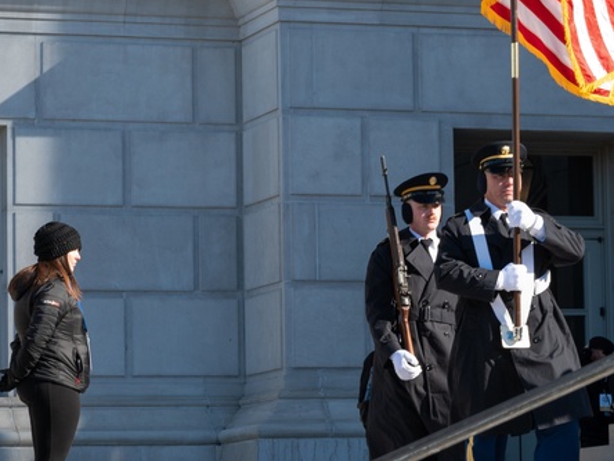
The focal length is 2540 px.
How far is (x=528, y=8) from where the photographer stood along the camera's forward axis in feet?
42.1

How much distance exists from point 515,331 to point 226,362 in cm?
914

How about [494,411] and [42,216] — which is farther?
[42,216]

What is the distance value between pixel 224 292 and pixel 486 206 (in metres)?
8.77

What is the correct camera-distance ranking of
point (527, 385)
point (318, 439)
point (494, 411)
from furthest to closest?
point (318, 439) > point (527, 385) > point (494, 411)

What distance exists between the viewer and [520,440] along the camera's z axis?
64.8 feet

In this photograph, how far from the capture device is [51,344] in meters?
12.2

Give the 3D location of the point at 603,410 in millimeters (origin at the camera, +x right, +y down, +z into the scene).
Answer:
(2002, 1214, 17120)

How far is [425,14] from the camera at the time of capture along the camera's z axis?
1979cm

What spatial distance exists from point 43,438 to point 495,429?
2.70 meters

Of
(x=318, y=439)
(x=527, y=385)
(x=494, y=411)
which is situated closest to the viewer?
(x=494, y=411)

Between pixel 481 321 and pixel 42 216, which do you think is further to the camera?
pixel 42 216

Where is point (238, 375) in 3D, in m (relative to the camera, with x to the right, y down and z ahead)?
(-0.54, 1.14, 20.10)

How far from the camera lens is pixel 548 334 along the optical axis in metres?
11.3

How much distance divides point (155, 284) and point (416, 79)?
259 cm

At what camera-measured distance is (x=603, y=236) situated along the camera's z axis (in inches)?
825

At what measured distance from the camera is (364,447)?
19.0 meters

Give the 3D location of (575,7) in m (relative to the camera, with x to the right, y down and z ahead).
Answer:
(1.36, -1.12, 12.76)

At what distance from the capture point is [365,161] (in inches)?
767

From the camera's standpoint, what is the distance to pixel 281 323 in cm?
1929

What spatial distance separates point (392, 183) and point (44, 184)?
268 cm

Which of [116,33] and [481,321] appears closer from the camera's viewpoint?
[481,321]

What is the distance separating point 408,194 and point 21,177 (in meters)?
7.83
